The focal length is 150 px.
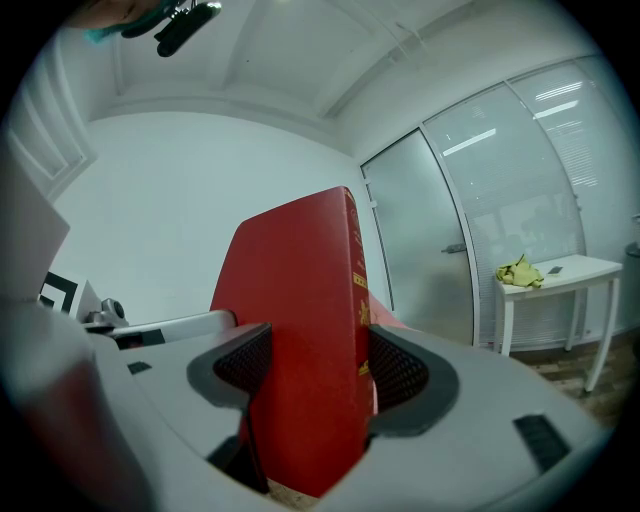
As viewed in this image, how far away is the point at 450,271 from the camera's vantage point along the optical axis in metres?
1.145

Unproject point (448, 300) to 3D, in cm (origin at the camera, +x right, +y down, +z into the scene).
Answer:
(121.6, 46.1, 115.6)

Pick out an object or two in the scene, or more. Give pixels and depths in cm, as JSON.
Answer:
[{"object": "frosted door", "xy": [415, 251], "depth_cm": 142.7}]

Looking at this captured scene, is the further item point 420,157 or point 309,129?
point 309,129

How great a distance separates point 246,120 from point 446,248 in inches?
88.82

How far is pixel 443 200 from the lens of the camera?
1149 millimetres

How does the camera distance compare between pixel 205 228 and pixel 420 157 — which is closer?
pixel 205 228

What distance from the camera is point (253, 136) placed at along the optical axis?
1.105m

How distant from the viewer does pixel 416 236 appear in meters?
1.406

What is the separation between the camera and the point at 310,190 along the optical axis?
1354 mm

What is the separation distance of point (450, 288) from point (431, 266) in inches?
11.08

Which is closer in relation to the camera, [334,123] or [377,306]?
[377,306]

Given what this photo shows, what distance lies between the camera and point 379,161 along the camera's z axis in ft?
5.431

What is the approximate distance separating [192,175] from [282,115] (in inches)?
60.89

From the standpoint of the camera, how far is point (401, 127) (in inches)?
51.64

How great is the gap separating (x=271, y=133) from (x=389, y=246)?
176.1cm

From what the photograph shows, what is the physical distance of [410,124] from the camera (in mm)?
1223

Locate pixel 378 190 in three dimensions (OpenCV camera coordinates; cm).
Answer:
(70.5, -76.7, 172.4)
